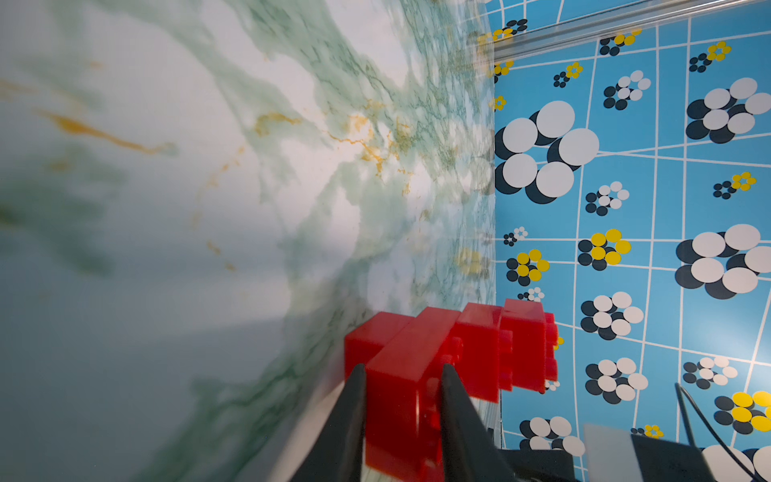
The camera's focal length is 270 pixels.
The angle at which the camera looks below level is 28°.
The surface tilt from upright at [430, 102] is 90°.
